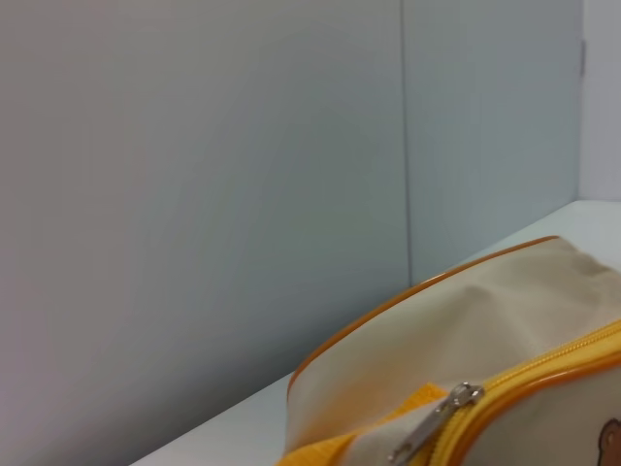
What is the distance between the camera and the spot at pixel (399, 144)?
I'd estimate 57.0 cm.

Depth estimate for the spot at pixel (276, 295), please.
Estimated at 48.8 cm.

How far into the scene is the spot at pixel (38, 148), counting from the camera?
33.9 cm or so.

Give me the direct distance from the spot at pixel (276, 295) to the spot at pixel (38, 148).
roughly 22.0 cm

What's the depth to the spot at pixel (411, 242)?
About 61.1 cm.

